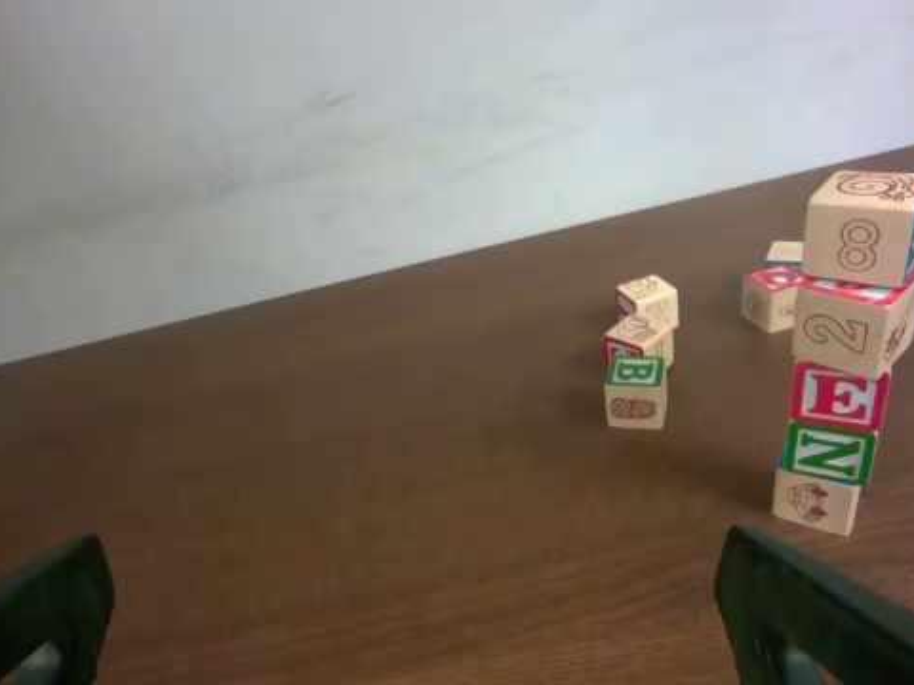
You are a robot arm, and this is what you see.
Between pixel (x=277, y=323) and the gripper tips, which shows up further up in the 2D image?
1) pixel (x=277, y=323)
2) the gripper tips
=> 1) pixel (x=277, y=323)
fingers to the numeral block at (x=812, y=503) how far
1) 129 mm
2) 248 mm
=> 2) 248 mm
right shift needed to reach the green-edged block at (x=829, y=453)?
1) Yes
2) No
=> 1) Yes
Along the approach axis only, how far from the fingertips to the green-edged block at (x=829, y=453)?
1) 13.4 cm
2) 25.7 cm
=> 1) 13.4 cm
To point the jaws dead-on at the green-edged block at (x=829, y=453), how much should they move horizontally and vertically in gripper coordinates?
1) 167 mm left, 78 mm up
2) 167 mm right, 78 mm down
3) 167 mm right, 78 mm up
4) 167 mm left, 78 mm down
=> 2) 167 mm right, 78 mm down
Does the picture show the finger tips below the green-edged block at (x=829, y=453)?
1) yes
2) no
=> 1) yes
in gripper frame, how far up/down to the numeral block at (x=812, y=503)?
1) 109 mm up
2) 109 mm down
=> 2) 109 mm down
